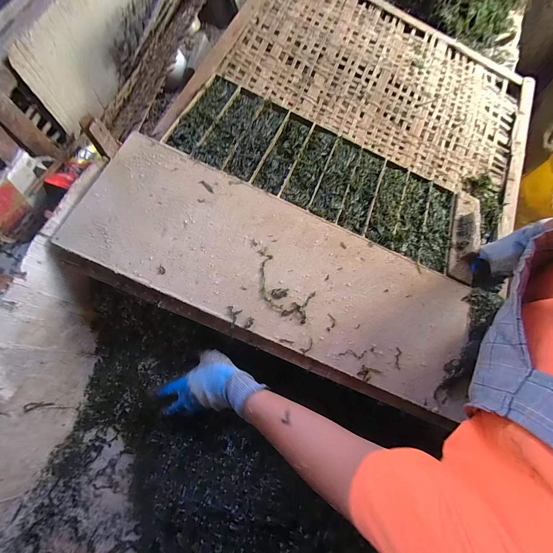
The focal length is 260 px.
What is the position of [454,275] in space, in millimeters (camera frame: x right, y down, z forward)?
(349, -3, 504)

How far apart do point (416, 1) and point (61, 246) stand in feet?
4.100

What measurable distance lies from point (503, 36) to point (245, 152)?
1062 mm

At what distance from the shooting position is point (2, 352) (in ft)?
1.241

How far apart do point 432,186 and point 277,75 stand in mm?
447

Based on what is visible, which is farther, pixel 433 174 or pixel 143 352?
pixel 433 174

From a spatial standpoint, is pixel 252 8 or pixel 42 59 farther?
pixel 252 8

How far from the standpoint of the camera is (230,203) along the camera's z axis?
0.458 metres

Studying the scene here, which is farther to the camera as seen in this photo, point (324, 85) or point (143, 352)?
point (324, 85)

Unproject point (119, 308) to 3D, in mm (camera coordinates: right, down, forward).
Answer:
(-303, 61, 495)

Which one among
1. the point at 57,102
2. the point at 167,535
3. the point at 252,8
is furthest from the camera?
the point at 252,8

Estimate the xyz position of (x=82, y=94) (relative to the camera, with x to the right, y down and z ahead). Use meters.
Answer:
(-0.382, -0.359, 0.507)

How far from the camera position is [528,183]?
3.629 ft

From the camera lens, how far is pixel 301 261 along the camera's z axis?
453mm

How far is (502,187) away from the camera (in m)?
0.629

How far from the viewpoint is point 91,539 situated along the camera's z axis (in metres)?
0.457

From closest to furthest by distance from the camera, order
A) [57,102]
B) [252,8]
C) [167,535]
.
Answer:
[167,535] < [57,102] < [252,8]

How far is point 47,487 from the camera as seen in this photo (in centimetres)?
47.2

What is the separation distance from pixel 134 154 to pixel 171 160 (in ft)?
0.201

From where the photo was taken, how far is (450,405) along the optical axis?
0.425 m

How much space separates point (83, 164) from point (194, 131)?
206mm

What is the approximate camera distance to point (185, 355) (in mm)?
479
